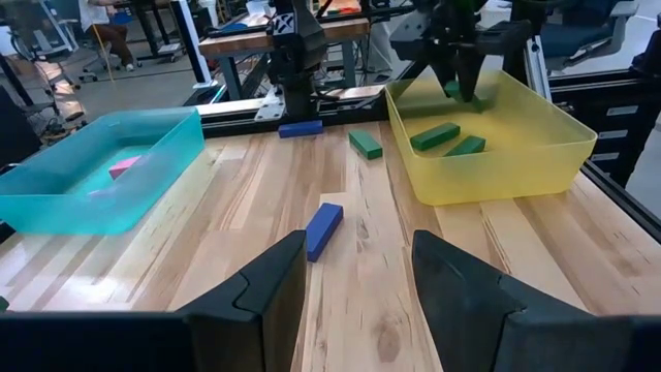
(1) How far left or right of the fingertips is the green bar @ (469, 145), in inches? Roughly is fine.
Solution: The side offset from the fingertips to the green bar @ (469, 145) works out to 7 in right.
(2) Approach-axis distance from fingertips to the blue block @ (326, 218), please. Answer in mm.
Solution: For the fingertips to be even with the blue block @ (326, 218), the arm must advance 233 mm.
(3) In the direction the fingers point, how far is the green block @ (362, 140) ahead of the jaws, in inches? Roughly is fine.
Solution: Counting only the direction the gripper points, the green block @ (362, 140) is ahead of the jaw tips by 16 in.
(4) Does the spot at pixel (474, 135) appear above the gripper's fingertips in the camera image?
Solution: Yep.
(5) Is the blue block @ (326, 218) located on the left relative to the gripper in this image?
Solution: Yep
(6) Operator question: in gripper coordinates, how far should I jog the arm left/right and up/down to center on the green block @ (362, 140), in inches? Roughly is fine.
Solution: To line the gripper up with the green block @ (362, 140) in its own frame, it should move 1 in right and 2 in down.
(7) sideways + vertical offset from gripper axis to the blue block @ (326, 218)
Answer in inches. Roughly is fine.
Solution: In the end effector's frame, pointing the fingers straight at the blue block @ (326, 218) calls for a shift of 1 in left and 4 in down.
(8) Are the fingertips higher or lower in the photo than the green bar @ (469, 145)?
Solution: The fingertips are lower in the photo.
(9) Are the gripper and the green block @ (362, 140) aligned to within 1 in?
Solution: Nope
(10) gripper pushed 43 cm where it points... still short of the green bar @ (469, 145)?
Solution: Nope
